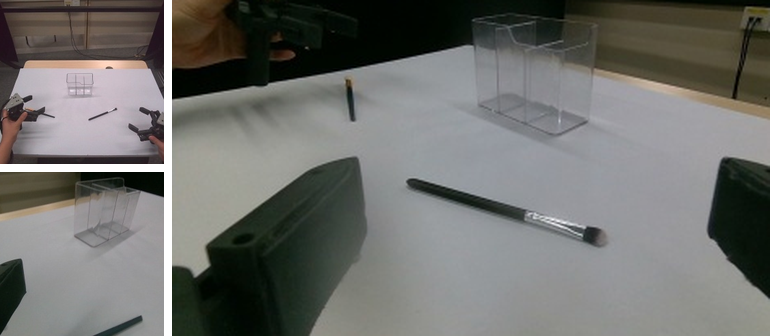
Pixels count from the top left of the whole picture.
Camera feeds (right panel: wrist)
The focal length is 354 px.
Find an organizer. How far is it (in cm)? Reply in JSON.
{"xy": [535, 74], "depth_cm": 33.8}
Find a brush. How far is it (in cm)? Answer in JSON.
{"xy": [509, 211], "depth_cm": 24.1}
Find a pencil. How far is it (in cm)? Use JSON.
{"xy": [350, 99], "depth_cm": 43.5}
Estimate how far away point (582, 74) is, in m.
0.340
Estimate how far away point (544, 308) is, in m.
0.177
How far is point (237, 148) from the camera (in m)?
0.345
